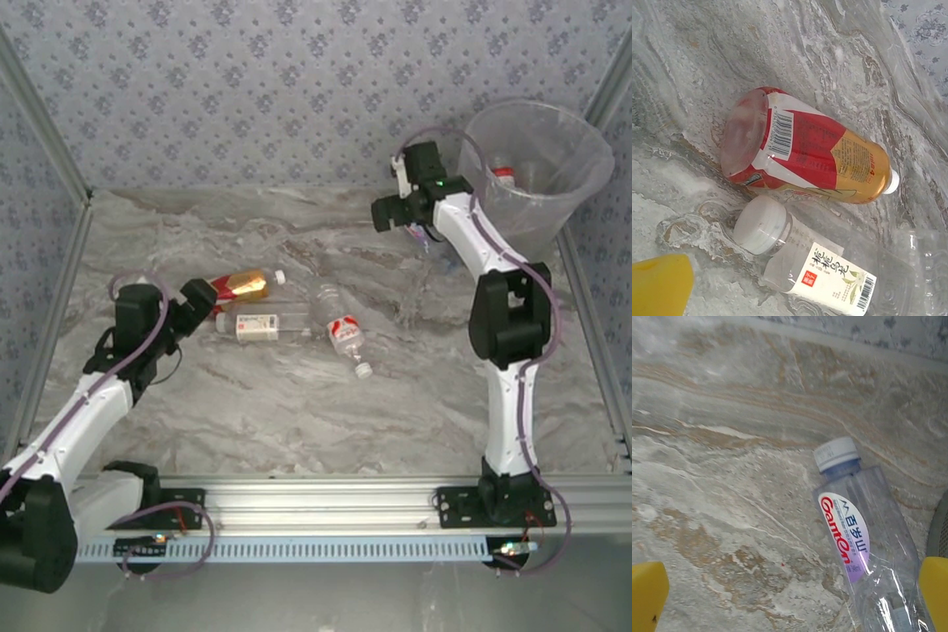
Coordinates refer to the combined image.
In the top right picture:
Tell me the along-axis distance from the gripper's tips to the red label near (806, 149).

roughly 104 millimetres

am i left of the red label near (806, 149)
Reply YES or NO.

NO

